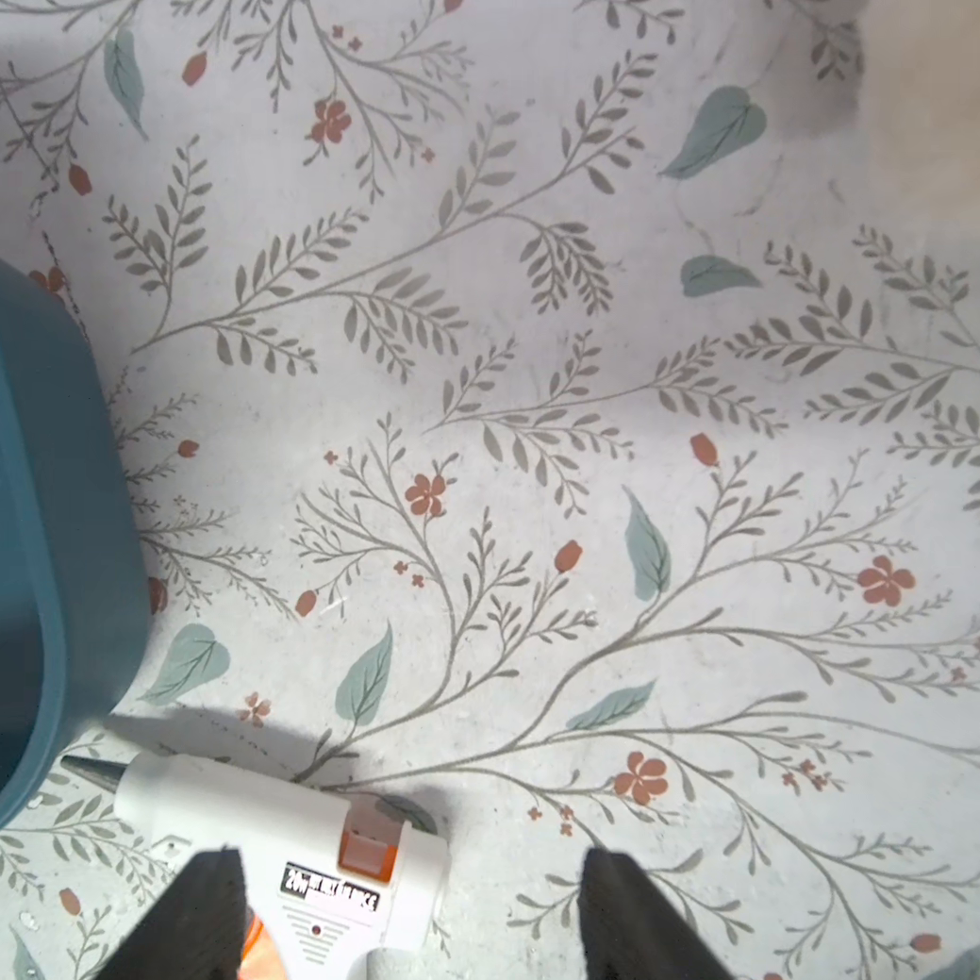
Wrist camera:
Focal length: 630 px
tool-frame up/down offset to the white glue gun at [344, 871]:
Down by 0.079 m
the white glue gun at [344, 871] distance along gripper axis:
0.063 m
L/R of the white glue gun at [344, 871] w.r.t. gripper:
Left
